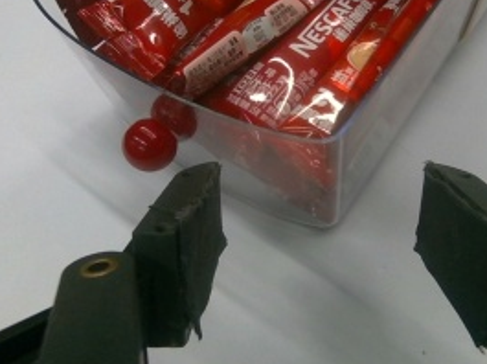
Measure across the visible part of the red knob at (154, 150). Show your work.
True size ≈ 1.6 cm
Edges: (130, 126), (168, 164)
Size in the image = √((168 − 130)² + (164 − 126)²) = 54 px
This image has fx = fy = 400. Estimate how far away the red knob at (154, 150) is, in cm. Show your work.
Distance = focal length × true size / size in the image = 400 × 1.6 / 54 = 11.9 cm
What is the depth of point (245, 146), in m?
0.10
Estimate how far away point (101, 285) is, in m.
0.06
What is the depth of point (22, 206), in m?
0.15
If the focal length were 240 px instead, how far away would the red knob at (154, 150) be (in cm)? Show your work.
Distance = focal length × true size / size in the image = 240 × 1.6 / 54 = 7.1 cm
